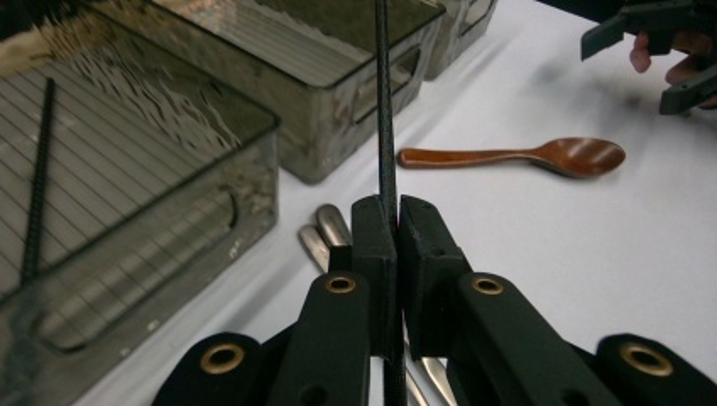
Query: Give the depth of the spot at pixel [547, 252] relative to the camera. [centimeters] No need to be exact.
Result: Approx. 24 centimetres.
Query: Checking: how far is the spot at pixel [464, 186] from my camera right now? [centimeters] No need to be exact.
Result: Approx. 26 centimetres.
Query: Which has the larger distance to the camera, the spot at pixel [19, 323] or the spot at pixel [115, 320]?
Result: The spot at pixel [115, 320].
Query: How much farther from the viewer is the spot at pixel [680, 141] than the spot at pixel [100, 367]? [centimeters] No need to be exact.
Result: Approx. 18 centimetres.
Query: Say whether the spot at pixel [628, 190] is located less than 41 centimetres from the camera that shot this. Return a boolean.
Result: True
